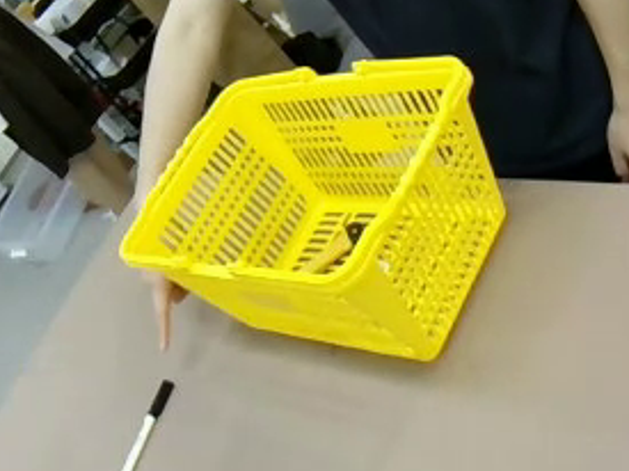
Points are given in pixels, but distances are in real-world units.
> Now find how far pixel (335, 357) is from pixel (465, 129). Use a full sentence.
The real-world distance between pixel (465, 129) and pixel (335, 357) is approximately 11.1 inches.
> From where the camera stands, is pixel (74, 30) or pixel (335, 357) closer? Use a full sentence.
In this photo, of pixel (74, 30) and pixel (335, 357), the one closer to the camera is pixel (335, 357).
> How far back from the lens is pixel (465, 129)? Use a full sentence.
The distance from the camera to pixel (465, 129) comes out to 28.8 inches.
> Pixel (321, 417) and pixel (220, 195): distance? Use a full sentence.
The estimated distance from pixel (220, 195) to pixel (321, 417) is 10.8 inches.
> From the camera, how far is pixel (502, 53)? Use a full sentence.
Pixel (502, 53) lies at roughly 33.8 inches from the camera.
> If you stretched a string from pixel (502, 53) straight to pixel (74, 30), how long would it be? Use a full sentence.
Measured in 3D, the distance from pixel (502, 53) to pixel (74, 30) is 89.3 inches.
